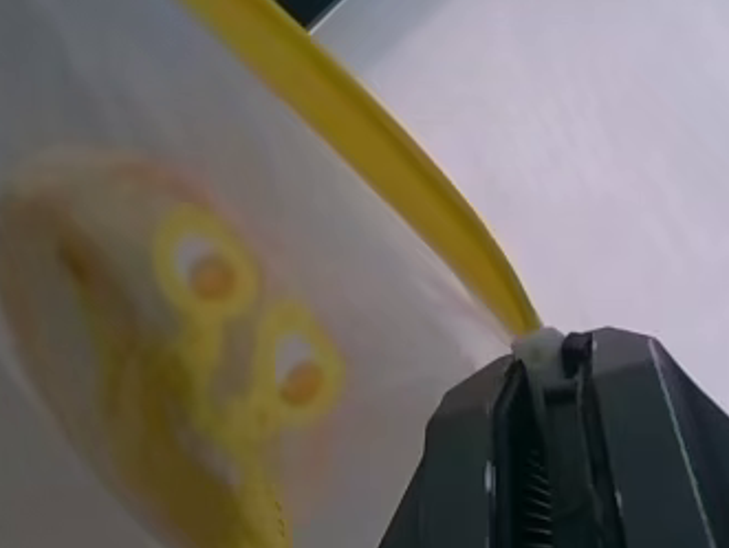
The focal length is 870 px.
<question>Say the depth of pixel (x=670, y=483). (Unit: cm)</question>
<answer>Roughly 6.5 centimetres</answer>
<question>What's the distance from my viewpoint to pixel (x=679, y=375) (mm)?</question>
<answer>Roughly 78 millimetres</answer>
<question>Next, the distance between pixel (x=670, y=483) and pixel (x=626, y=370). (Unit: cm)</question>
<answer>Roughly 1.5 centimetres</answer>
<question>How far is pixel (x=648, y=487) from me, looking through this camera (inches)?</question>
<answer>Roughly 2.6 inches</answer>
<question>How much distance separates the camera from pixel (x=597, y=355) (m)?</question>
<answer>Roughly 0.082 metres</answer>
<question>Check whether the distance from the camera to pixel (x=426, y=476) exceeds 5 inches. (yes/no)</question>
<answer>No</answer>
